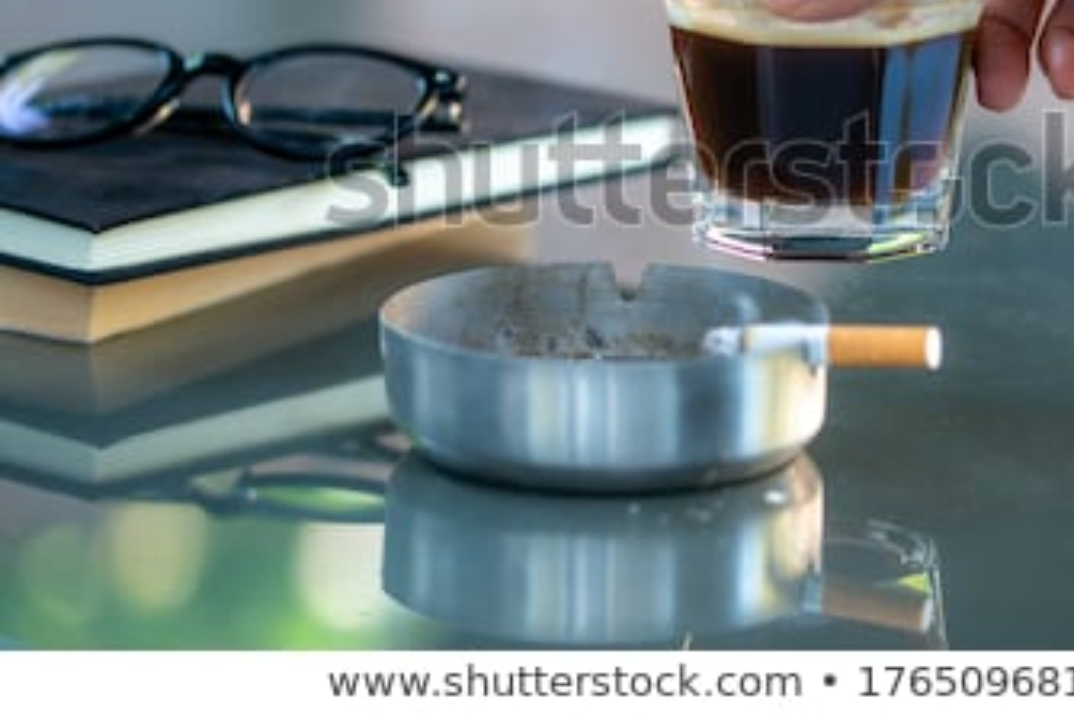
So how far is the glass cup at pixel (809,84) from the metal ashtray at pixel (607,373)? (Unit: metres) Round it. 0.10
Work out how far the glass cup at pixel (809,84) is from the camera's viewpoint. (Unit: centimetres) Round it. 92
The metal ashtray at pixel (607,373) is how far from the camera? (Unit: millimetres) 858
